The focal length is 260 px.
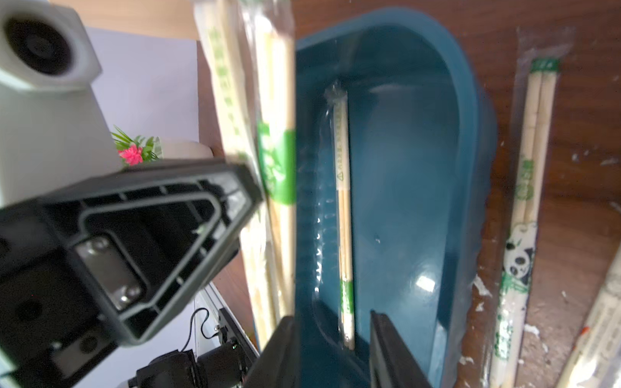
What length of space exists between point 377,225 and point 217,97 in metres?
0.146

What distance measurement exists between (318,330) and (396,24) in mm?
238

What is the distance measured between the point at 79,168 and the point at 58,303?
0.052 meters

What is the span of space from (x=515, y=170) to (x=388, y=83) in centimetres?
9.4

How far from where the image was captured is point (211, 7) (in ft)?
0.264

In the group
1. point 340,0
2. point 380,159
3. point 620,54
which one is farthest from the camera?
point 340,0

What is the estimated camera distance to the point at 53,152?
11.0cm

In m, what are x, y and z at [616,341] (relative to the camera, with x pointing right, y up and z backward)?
(0.129, -0.058, -0.105)

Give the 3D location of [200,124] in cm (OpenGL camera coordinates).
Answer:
(-23.3, 13.8, -55.4)

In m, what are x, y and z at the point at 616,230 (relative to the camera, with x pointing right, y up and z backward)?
(0.129, -0.014, -0.104)

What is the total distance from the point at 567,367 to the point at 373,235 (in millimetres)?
118

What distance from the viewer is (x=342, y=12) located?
21.9cm

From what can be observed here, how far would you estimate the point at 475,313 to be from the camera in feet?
0.500

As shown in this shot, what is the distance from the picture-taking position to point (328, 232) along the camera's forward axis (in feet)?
0.782

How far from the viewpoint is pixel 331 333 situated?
9.54 inches

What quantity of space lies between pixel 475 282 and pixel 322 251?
0.422 feet

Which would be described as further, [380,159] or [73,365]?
[380,159]

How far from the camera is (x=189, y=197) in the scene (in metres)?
0.099

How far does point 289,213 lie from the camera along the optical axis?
0.098m

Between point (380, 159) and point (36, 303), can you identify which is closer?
point (36, 303)

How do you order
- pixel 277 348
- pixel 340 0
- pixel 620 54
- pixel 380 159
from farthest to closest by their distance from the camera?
pixel 340 0 > pixel 380 159 > pixel 620 54 > pixel 277 348

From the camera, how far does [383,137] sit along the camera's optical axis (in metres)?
0.188
